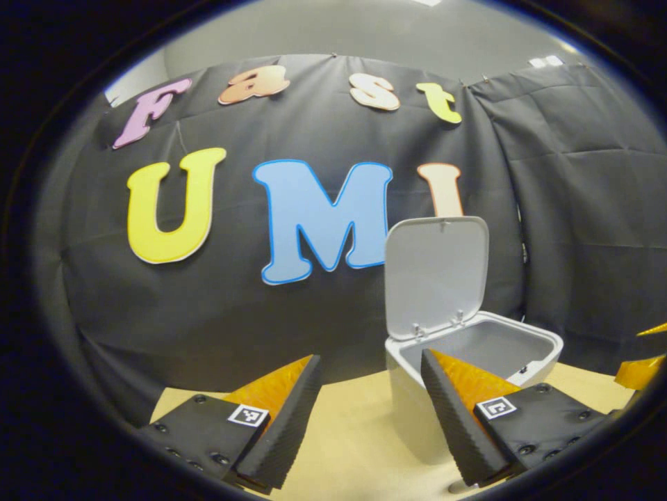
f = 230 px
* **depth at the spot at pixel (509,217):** 58.7 cm
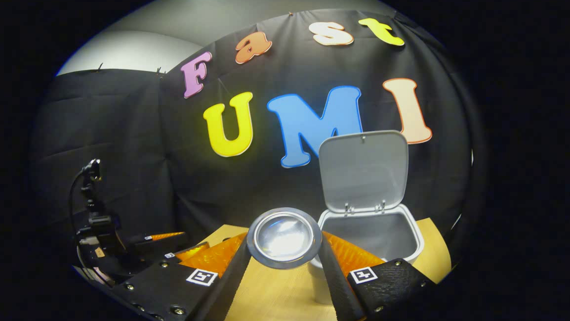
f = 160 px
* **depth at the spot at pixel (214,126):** 62.2 cm
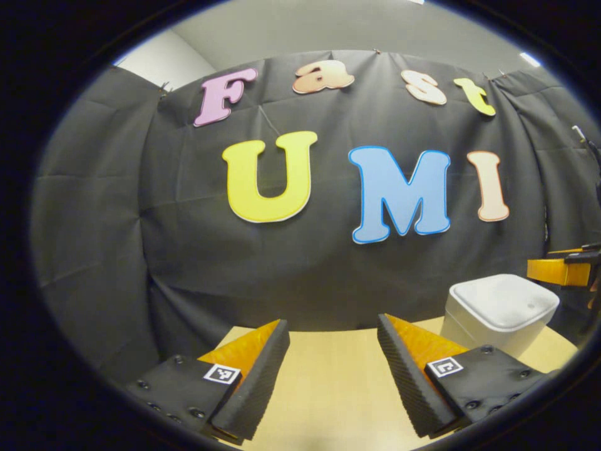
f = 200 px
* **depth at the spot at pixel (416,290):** 55.5 cm
